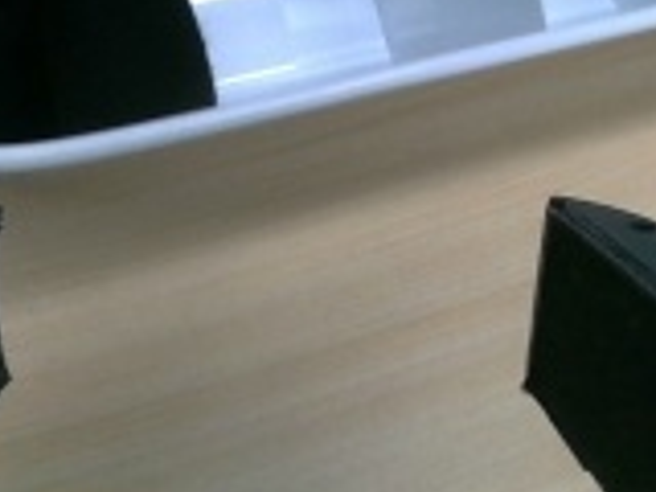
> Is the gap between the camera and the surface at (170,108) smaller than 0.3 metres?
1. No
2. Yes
2
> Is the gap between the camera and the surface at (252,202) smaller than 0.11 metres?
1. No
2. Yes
1
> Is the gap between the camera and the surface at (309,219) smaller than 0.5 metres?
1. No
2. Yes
2
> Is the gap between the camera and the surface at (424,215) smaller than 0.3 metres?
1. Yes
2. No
1
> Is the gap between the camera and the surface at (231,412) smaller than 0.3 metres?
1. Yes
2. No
1
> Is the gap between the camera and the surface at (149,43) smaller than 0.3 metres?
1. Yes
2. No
1
